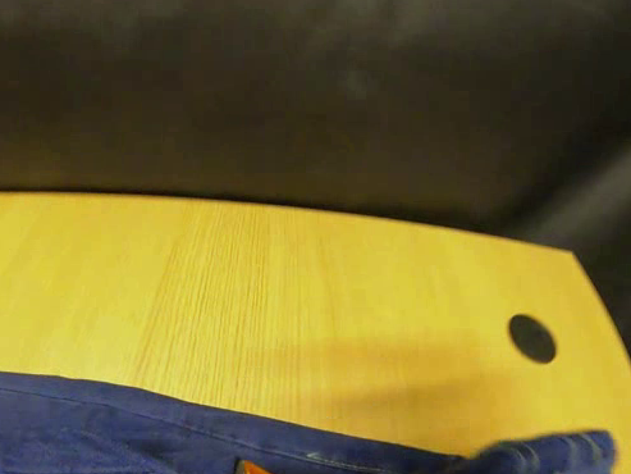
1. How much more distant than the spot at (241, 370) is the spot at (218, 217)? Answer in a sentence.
The gap is 12.6 centimeters.
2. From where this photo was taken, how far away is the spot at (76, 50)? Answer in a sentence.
It's about 28.1 centimeters away.
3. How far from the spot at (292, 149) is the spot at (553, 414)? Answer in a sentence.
My estimate is 32.7 centimeters.
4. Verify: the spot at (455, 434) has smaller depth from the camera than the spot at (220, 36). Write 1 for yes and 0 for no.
1
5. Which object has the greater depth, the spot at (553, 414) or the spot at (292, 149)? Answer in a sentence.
The more distant is the spot at (292, 149).
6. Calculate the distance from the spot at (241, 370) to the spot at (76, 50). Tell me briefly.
About 31.3 centimeters apart.
